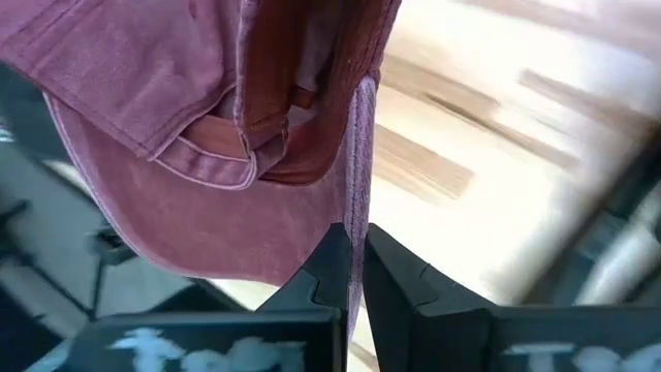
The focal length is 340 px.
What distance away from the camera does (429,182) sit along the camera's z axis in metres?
0.30

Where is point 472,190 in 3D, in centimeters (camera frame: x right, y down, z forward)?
(12.3, 0.5, 28.9)

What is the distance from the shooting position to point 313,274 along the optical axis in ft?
0.23

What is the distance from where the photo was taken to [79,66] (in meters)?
0.15

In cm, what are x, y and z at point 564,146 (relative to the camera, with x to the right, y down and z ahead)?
(18.0, -2.9, 25.6)

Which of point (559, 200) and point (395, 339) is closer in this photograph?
point (395, 339)

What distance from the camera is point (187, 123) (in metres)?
0.17

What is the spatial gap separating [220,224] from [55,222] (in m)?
2.56

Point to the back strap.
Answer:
[243, 134]

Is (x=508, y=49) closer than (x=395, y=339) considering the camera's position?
No

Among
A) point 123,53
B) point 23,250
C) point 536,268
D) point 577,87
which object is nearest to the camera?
point 123,53

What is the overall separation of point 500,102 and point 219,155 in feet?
0.73

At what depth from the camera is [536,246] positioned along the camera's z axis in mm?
278

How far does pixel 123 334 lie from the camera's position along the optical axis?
33 millimetres

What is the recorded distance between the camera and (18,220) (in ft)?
7.44

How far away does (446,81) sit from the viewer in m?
0.28

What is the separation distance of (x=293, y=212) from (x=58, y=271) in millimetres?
2756

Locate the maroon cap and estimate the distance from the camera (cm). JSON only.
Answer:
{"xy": [357, 196], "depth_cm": 9.9}

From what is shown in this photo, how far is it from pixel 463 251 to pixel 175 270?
0.789ft
